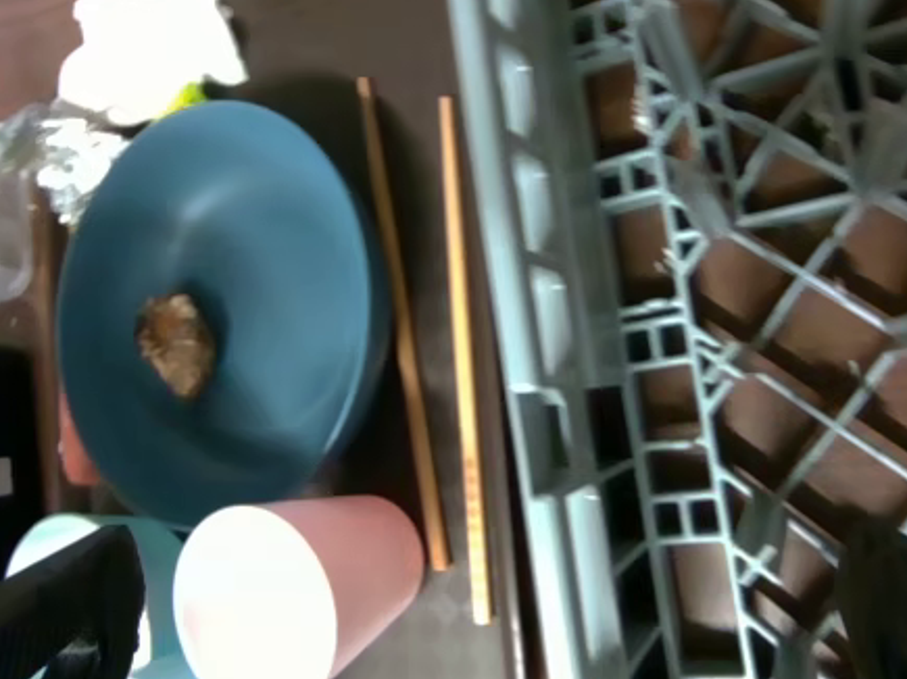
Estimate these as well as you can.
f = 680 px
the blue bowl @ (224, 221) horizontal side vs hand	Left
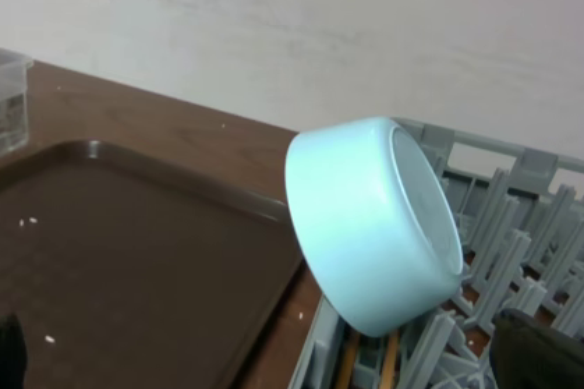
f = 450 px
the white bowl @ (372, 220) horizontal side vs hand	Right
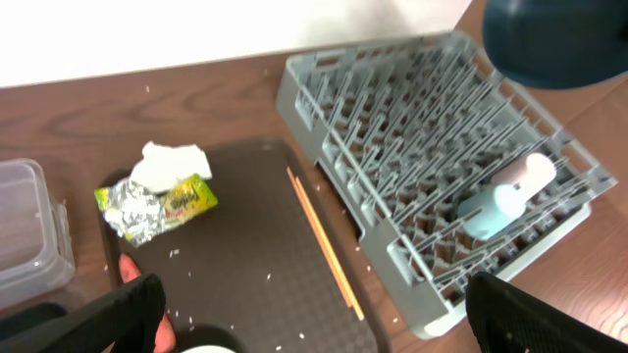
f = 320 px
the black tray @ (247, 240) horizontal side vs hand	Left
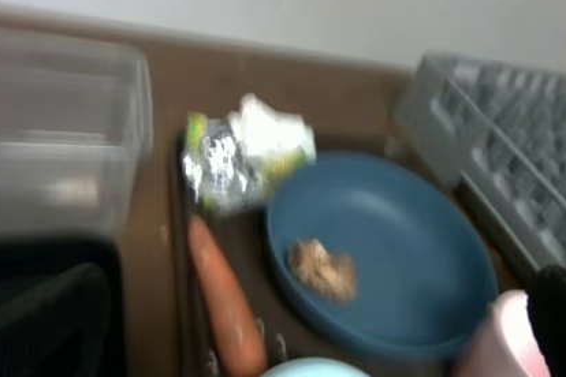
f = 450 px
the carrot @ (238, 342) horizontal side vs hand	Left
